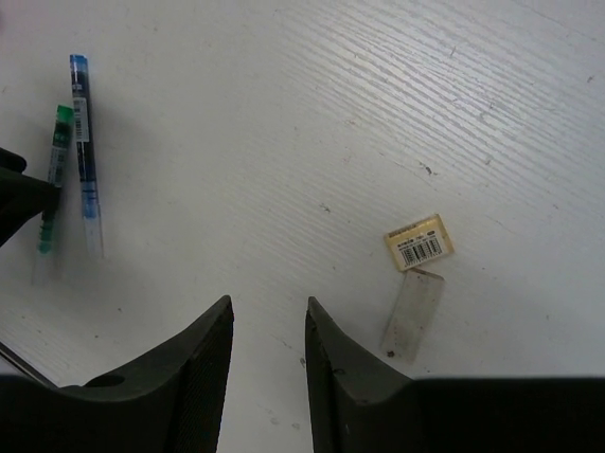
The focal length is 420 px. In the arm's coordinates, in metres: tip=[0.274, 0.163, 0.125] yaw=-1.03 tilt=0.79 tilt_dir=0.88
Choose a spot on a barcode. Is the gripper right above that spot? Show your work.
Barcode: at (421, 251)
Going straight down, the gripper lands at: (334, 260)
Gap right in the image ≈ 0.050 m
Gap up in the image ≈ 0.010 m
Image right, in the arm's axes = (cos(yaw), sin(yaw)) = (cos(-1.03), sin(-1.03)) = (0.515, -0.857)
Image up, in the arm's axes = (-sin(yaw), cos(yaw)) = (0.857, 0.515)
Move = gap right · image right + gap up · image up = 0.050 · (0.515, -0.857) + 0.010 · (0.857, 0.515) = (0.034, -0.038) m
New position = tip + move = (0.274, 0.163) + (0.034, -0.038) = (0.308, 0.125) m
Length of the move = √(0.034² + (-0.038)²) = 0.051 m
Lined up (within 0.02 m)? 0.051 ≥ 0.02, so no
